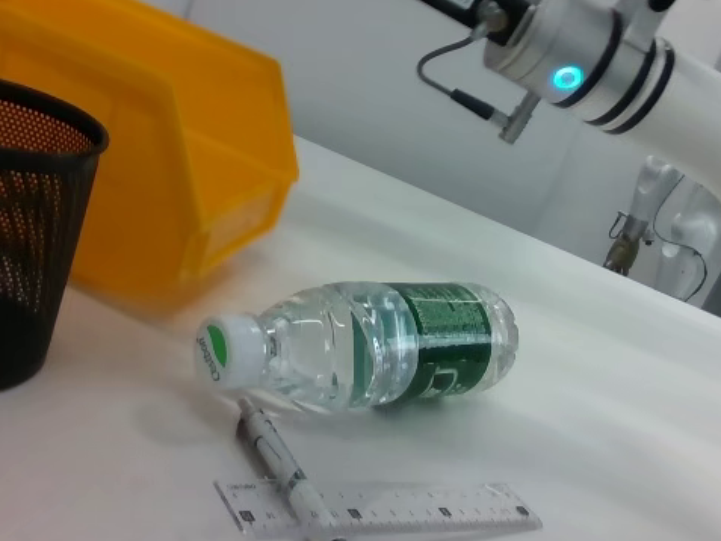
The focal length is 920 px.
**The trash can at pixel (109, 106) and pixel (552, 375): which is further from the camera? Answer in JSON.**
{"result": "pixel (552, 375)"}

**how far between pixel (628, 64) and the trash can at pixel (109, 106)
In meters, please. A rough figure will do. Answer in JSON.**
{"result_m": 0.29}

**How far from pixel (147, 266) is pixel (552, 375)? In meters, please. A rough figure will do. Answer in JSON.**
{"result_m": 0.27}

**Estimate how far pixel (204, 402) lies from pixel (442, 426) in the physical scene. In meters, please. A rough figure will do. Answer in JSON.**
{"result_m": 0.13}

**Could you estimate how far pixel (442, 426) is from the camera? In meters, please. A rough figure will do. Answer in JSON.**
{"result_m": 0.47}

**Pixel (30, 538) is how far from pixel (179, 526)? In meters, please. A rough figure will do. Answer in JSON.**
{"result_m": 0.05}

